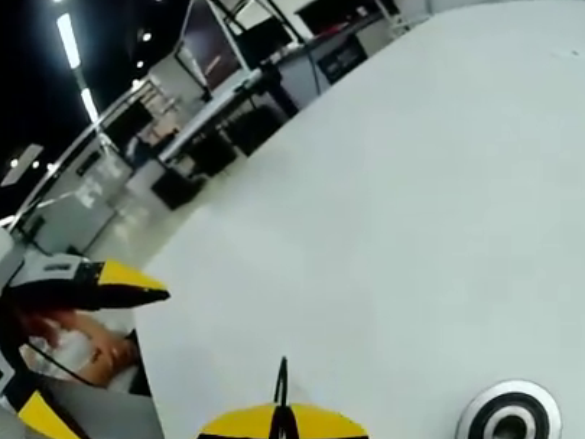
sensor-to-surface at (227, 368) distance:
19cm
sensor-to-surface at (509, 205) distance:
16cm
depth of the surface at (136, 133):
311cm
